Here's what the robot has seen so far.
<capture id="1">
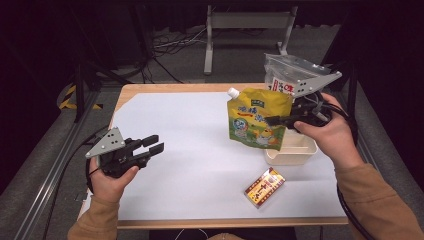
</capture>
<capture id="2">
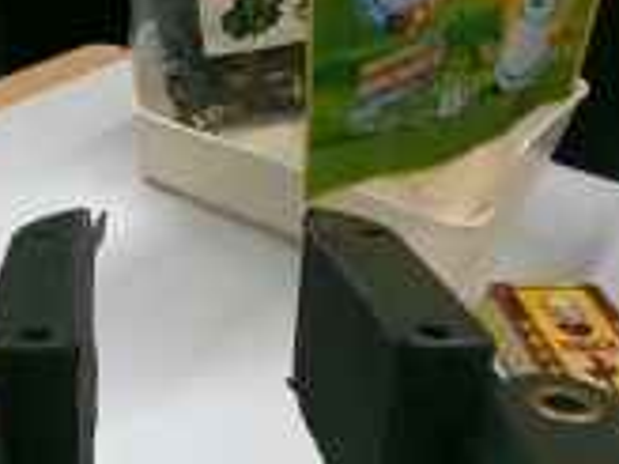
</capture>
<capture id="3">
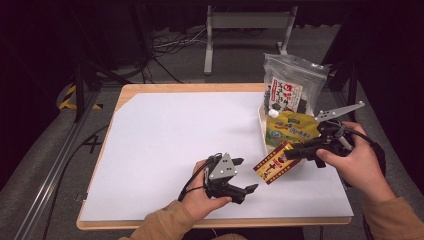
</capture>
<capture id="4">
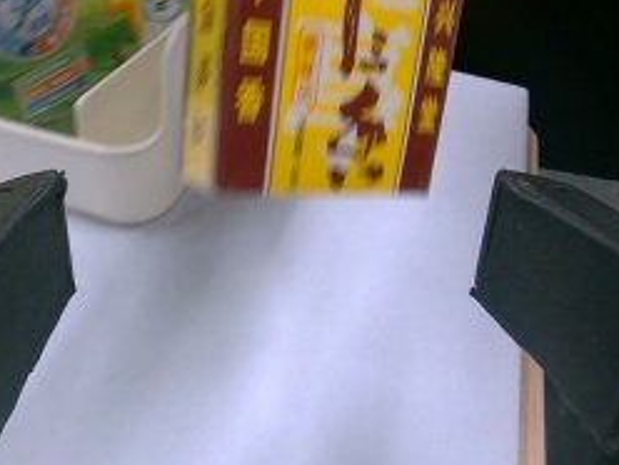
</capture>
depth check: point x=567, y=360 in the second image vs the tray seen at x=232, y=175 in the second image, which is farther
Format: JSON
{"estimate": "tray seen at x=232, y=175 in the second image"}
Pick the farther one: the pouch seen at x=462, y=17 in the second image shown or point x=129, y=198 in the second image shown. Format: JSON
{"estimate": "point x=129, y=198 in the second image shown"}
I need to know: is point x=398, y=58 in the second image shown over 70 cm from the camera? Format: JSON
{"estimate": false}
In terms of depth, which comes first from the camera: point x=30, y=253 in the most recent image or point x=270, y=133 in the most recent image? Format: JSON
{"estimate": "point x=30, y=253 in the most recent image"}
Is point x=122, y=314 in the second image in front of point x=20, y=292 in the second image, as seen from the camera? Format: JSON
{"estimate": false}
